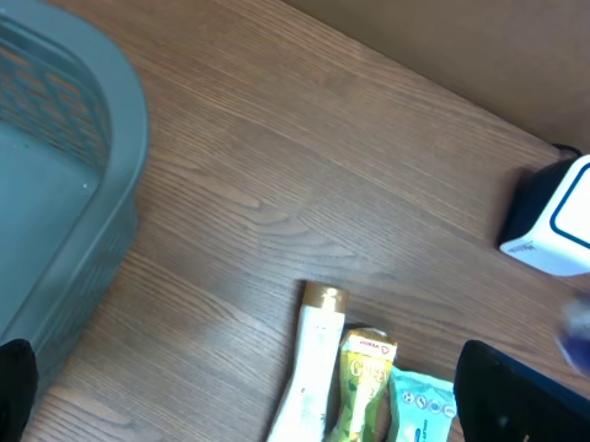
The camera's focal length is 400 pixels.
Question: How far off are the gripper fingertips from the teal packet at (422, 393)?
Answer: ~16.9 inches.

